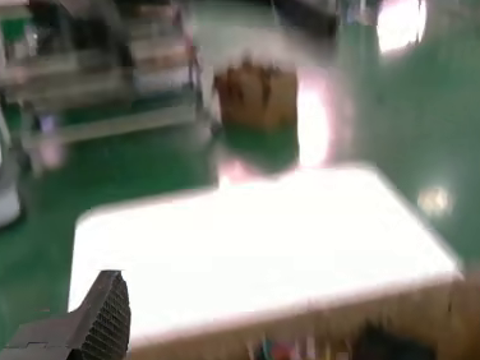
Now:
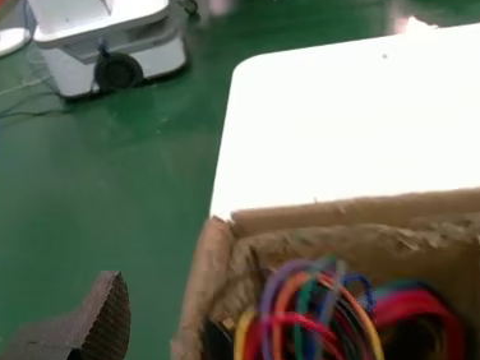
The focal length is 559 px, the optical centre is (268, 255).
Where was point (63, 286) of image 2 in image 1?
out of view
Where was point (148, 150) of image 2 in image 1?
out of view
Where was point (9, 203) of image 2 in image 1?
out of view
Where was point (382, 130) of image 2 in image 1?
[205, 274]
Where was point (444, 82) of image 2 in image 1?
[251, 232]
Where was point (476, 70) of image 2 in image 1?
[274, 221]
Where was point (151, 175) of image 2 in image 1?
out of view
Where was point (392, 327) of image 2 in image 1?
out of view
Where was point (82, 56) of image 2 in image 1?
out of view
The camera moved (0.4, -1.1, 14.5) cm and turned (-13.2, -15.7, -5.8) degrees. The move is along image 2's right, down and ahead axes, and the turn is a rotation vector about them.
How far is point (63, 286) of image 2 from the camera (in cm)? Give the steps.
In image 1: out of view, so can't triangulate
Depth by eye ≈ 170.5 cm
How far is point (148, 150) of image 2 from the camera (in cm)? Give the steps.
In image 1: out of view, so can't triangulate
Depth by eye ≈ 211.5 cm
